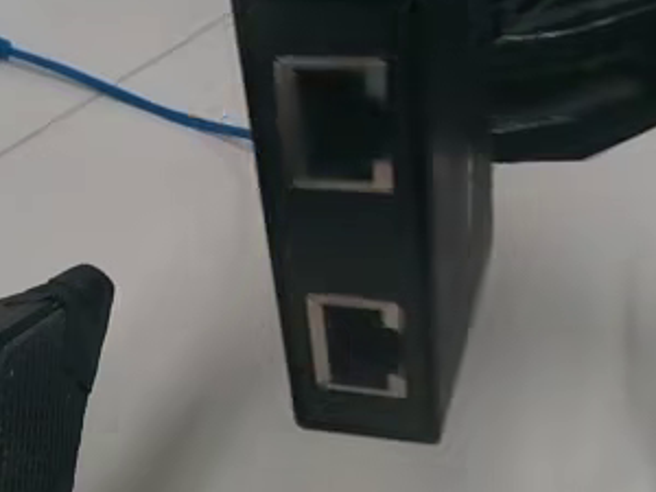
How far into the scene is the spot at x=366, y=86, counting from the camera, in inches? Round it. Approximately 4 in
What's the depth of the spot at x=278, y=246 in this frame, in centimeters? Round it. Approximately 12 cm
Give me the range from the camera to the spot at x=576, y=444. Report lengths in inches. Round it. Approximately 12 in
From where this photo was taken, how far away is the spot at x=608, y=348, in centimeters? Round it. Approximately 36 cm
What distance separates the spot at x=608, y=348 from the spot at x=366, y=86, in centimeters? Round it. Approximately 29 cm
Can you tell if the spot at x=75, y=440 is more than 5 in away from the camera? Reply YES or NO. NO
